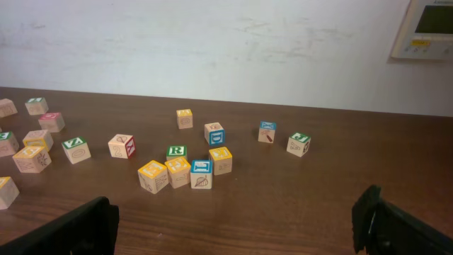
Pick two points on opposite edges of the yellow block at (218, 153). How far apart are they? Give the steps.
Real size ≈ 3.0 cm
Opposite edges: (211, 155), (229, 152)
Size in pixels = sqrt((229 - 211)^2 + (155 - 152)^2) = 18 px
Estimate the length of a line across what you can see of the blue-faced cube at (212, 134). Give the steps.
Real size ≈ 3.8 cm
Opposite edges: (204, 134), (224, 134)
Size in pixels = 224 - 204 = 20 px
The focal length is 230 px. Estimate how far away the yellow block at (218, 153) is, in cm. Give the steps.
Depth = focal length * real size / size in pixels = 230 * 3.0 / 18 = 38.3 cm
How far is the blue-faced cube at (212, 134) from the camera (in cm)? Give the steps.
Depth = focal length * real size / size in pixels = 230 * 3.8 / 20 = 43.7 cm
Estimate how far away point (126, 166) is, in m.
0.385
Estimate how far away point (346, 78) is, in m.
0.582
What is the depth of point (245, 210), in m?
0.311
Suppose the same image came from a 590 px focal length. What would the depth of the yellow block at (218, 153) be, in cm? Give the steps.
Depth = focal length * real size / size in pixels = 590 * 3.0 / 18 = 98.3 cm
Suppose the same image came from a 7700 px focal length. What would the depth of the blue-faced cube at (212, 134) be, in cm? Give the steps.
Depth = focal length * real size / size in pixels = 7700 * 3.8 / 20 = 1463.0 cm
